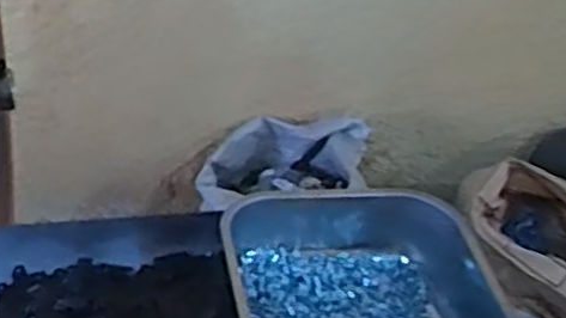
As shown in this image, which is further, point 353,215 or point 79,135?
point 79,135

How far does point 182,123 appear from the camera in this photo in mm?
1637

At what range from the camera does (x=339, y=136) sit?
1.651 m

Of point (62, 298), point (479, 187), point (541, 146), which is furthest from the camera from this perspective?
point (541, 146)

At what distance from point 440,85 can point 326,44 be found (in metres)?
0.238

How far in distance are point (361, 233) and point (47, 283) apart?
248 millimetres

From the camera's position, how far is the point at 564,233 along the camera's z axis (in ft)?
5.501

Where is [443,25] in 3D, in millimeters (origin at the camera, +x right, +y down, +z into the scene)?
(275, -233, 1617)

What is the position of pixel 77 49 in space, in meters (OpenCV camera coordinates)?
(-0.350, -0.189, 1.462)

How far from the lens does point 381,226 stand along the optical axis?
68.9cm

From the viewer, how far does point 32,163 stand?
5.144ft

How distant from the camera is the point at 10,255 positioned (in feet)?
2.157

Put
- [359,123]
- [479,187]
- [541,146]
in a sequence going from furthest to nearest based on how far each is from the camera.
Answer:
[541,146] > [359,123] > [479,187]

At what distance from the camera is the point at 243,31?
154.6cm

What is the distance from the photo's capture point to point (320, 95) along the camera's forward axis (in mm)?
1652

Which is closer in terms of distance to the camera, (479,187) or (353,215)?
(353,215)

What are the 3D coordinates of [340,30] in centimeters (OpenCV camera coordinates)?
(9.7, -22.6, 159.2)

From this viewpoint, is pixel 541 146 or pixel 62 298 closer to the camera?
pixel 62 298

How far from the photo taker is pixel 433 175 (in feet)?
5.908

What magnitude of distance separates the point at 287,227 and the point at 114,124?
97.2 cm

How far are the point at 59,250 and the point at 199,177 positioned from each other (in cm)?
93.4

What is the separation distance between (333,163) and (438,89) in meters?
0.242

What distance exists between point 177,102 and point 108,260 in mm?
956
